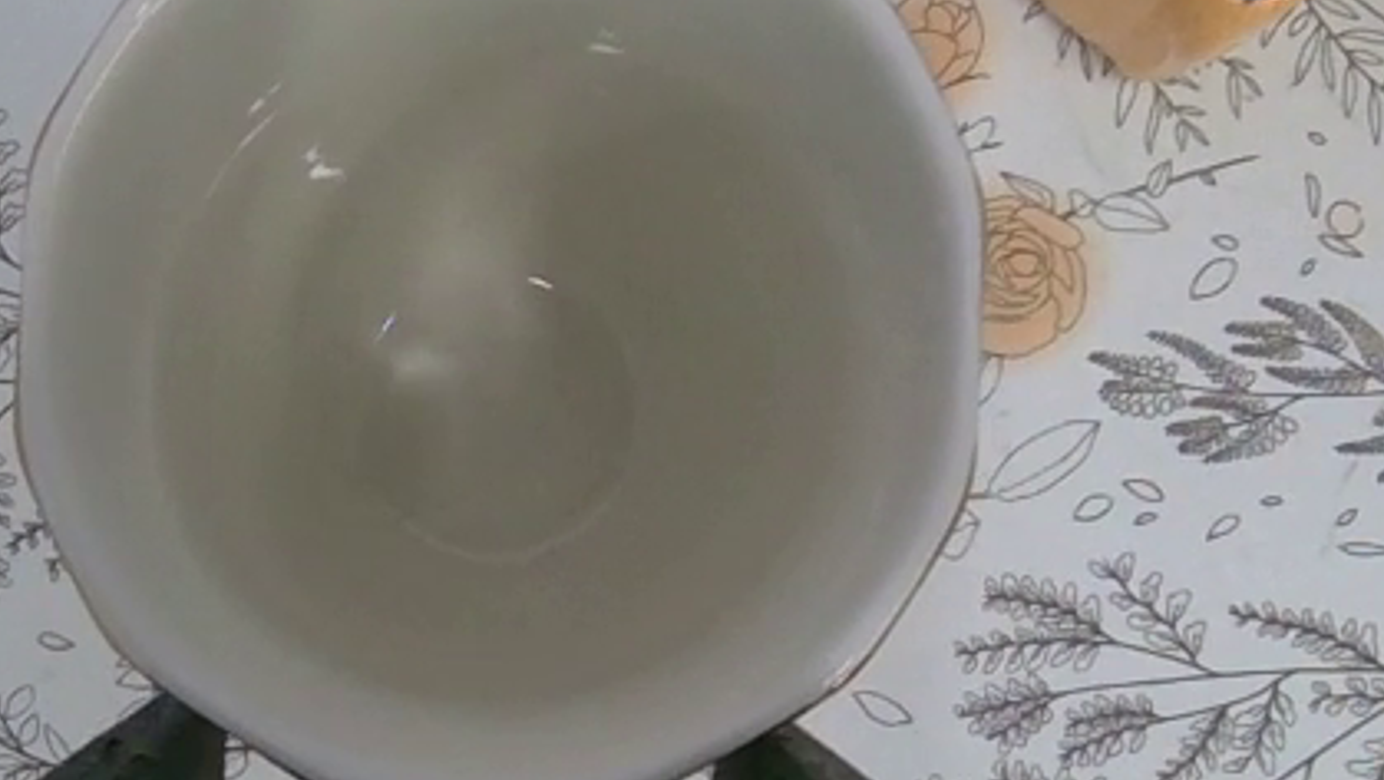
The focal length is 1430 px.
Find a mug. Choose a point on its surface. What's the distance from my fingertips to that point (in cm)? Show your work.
Where the fingertips would meet: at (461, 724), depth: about 14.9 cm
Mug: at (500, 338), depth: about 13.6 cm
Forward = object depth - fingertip depth = 13.6 - 14.9 = -1.3 cm
Right of the fingertips: about 0.4 cm
Down from the fingertips: about -3.8 cm
Straight-line distance = sqrt(forward^2 + right^2 + down^2) = sqrt((-1.3)^2 + 0.4^2 + (-3.8)^2) = 4.0 cm
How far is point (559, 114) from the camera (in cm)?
12.8
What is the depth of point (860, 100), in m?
0.119
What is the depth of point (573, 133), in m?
0.129
